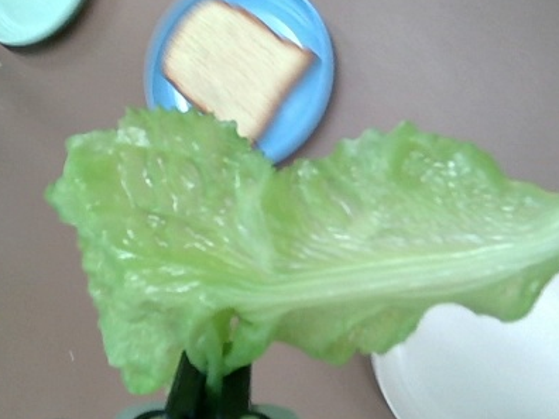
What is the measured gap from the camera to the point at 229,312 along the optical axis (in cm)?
13.2

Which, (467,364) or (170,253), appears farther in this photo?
(467,364)

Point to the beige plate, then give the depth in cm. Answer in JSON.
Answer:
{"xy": [518, 395], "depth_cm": 47.2}

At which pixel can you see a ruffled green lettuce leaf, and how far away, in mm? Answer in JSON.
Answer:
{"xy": [280, 256], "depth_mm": 135}

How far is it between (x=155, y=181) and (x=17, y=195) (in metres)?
0.587

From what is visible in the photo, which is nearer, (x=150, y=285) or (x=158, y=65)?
(x=150, y=285)

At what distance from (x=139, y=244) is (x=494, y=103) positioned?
0.422m

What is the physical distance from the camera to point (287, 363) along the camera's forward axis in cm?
54.5

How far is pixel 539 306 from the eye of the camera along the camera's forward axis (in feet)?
1.529

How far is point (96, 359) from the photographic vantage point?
618 millimetres

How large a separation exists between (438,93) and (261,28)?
0.581 ft

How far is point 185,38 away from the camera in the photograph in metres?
0.544

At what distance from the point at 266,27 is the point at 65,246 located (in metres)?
0.344

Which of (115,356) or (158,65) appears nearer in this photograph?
(115,356)

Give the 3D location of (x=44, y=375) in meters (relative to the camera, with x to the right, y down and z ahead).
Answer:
(-0.280, 0.198, 0.645)

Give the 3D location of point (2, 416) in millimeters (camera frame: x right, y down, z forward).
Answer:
(-343, 256, 666)

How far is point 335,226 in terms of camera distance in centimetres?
13.9

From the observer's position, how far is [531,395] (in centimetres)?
46.9

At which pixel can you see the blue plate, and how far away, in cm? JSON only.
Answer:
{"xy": [302, 107], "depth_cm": 51.9}

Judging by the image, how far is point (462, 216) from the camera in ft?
0.443
